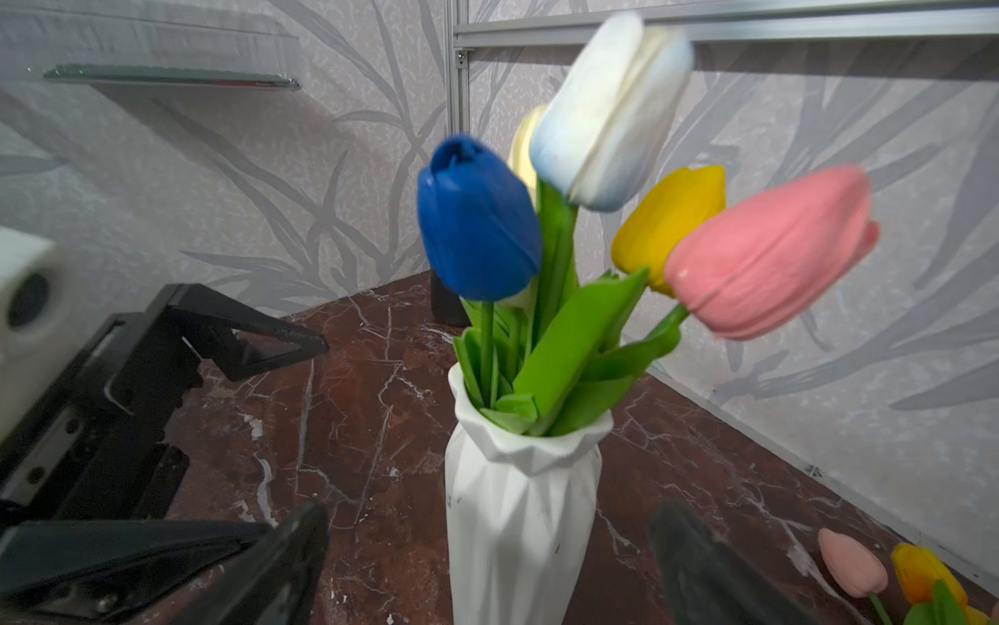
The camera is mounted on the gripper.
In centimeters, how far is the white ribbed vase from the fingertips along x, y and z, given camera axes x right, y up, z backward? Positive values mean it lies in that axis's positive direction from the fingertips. (1.4, -1.4, -5.0)
